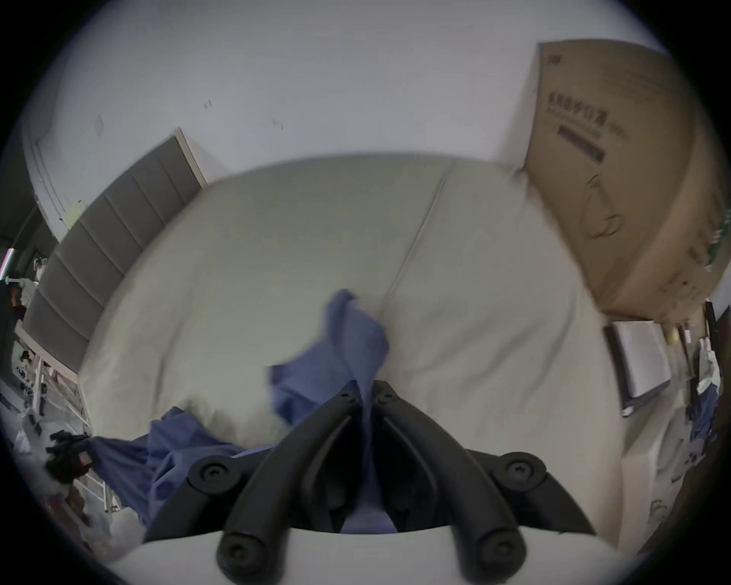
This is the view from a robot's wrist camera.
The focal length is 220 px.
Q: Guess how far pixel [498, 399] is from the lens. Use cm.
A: 20.4
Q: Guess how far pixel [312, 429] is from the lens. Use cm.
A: 6.7
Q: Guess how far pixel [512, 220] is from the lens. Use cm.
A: 38.6
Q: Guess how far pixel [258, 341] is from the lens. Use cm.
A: 28.6
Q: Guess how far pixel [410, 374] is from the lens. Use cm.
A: 23.8
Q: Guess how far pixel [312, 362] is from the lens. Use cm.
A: 24.8
